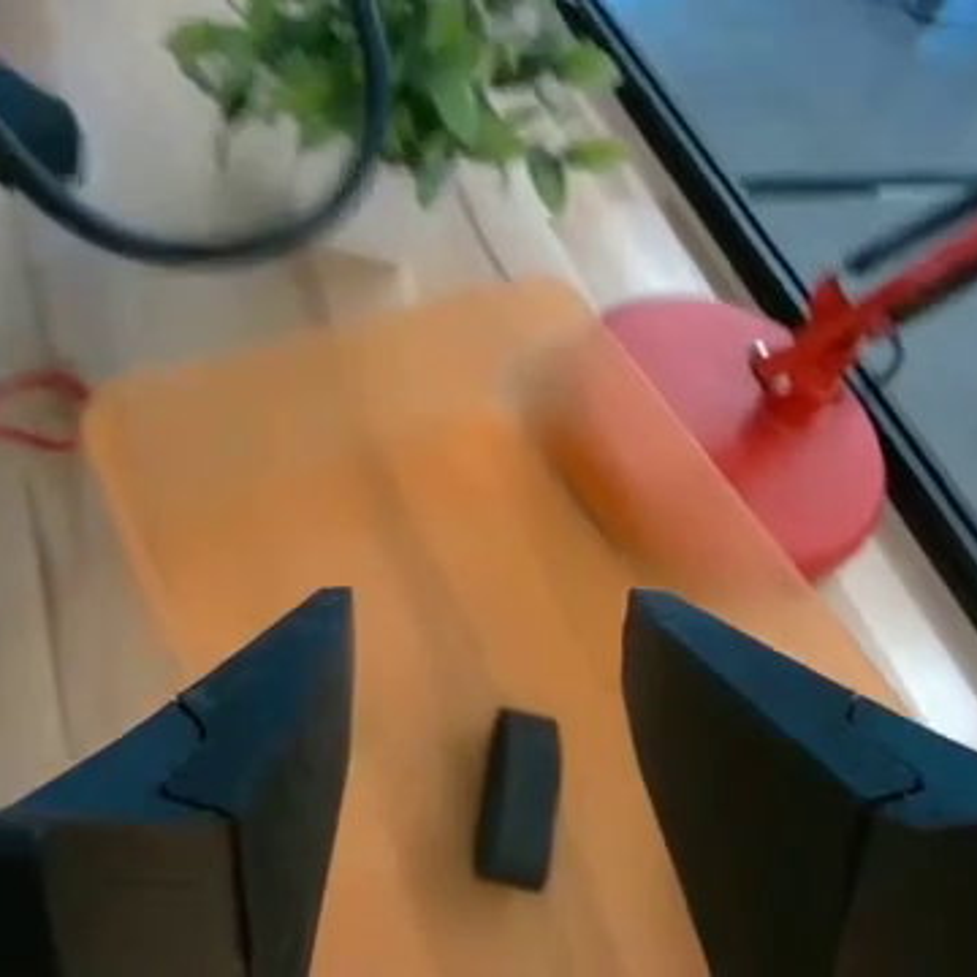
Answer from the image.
Input: How far must I push the gripper forward so the fingertips line up with the bin located at <346, 516>?
Output: Still 21.2 cm.
Input: Which way is the bin located at <346, 516> from the gripper, left or right?
Output: Looks like left.
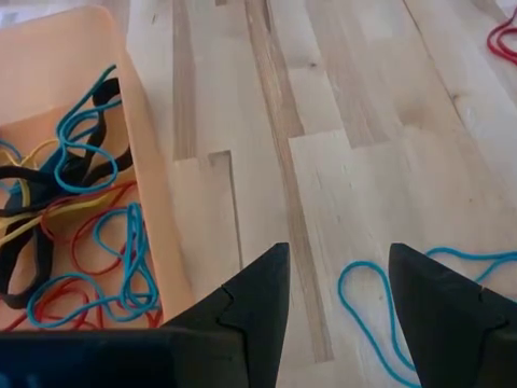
Input: How far must I push the gripper forward so the fingertips line up with the bin located at <53, 184>?
Output: Still 11.8 cm.
Input: Which way is the bin located at <53, 184> from the gripper, left or right?
Output: Looks like left.
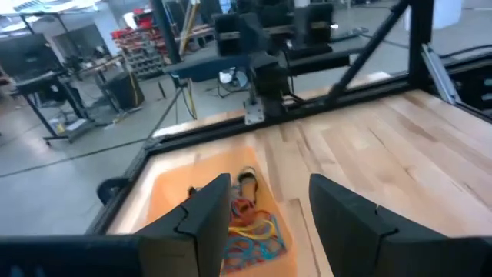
Input: How far must I push the gripper forward so the fingertips line up with the bin located at <165, 193>?
Output: Still 30.6 cm.
Input: Which way is the bin located at <165, 193> from the gripper, left or right?
Output: Looks like left.
